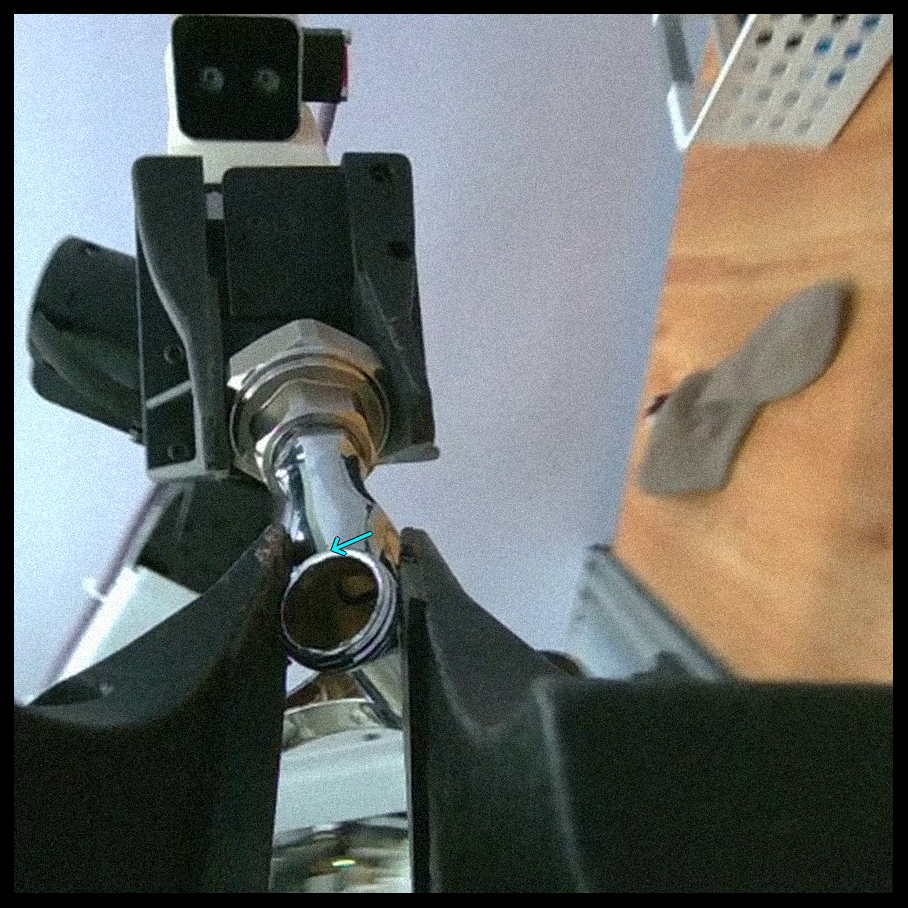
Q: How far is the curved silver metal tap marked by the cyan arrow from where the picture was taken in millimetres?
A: Approximately 135 millimetres.
